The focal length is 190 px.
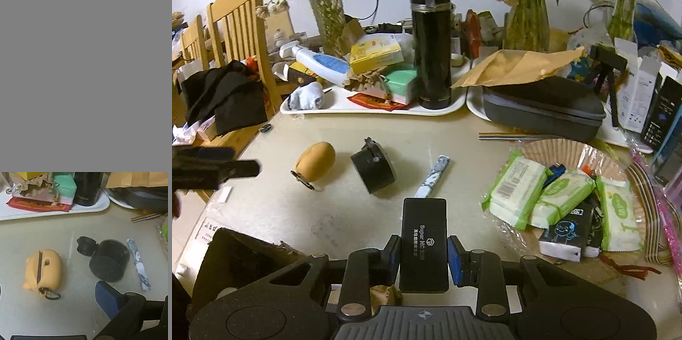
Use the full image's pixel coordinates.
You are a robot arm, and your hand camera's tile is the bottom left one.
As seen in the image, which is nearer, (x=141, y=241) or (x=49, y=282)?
(x=49, y=282)

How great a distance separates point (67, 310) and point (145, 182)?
31.7 centimetres

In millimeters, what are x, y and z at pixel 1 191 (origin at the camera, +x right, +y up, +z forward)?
(-197, 156, 414)

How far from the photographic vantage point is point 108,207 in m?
0.47

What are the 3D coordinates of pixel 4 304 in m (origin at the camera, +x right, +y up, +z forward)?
(-0.111, -0.071, 0.250)

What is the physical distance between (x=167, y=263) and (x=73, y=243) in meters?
0.20

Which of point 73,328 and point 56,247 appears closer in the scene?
point 73,328

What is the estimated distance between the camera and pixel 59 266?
0.27 meters

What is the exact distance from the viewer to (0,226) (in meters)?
0.35

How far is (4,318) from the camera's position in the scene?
237 mm

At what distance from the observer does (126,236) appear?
40.5 centimetres

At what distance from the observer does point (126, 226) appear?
1.407 ft

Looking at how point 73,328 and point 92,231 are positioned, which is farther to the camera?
point 92,231

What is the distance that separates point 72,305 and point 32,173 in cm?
25.1

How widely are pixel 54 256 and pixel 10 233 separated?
12.6 cm

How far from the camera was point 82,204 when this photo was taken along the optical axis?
1.435ft

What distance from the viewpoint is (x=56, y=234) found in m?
0.37
